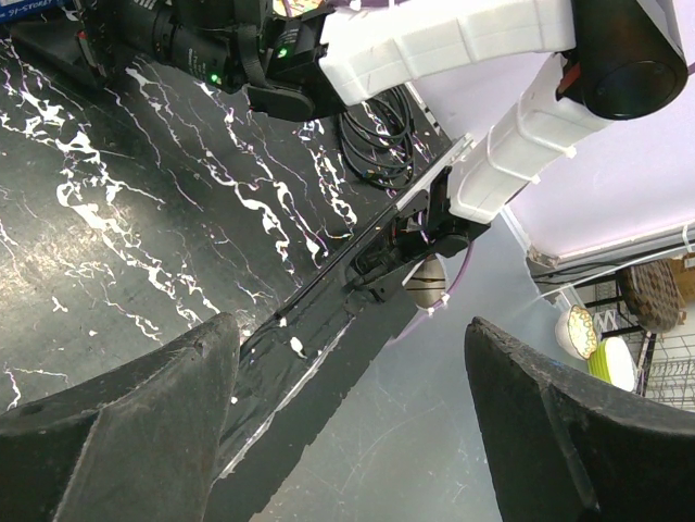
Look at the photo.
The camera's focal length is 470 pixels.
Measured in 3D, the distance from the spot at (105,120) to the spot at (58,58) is 6.2 centimeters.
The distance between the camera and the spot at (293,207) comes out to 56.4 centimeters.
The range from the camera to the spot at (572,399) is 7.9 centimeters.
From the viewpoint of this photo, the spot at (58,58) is 42.3 centimeters away.
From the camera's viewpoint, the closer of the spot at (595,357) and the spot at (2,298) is the spot at (2,298).
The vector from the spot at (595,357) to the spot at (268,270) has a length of 67.5 centimeters.
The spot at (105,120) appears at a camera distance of 45.4 centimeters.
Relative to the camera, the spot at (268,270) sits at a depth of 52.0 centimeters.
